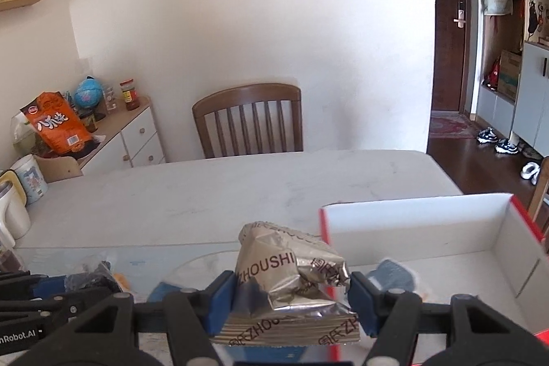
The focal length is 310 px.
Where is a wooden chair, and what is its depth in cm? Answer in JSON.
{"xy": [247, 120], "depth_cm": 126.6}
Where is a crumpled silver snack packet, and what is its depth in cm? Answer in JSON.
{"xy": [289, 283], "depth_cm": 12.8}
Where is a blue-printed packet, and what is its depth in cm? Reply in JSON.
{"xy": [395, 274], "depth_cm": 34.2}
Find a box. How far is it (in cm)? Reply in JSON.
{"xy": [523, 242], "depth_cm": 32.1}
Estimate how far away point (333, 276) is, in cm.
13.3
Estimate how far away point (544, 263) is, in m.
0.27
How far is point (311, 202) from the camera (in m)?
0.56
